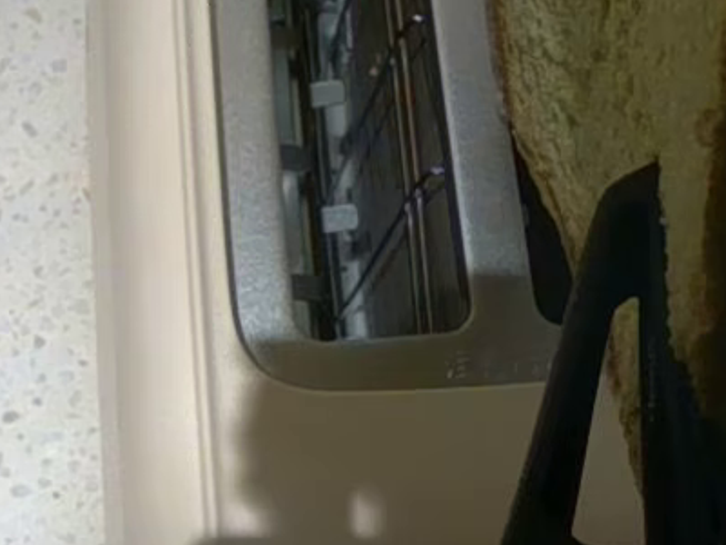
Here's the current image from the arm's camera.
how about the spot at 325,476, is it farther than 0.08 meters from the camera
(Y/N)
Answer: Y
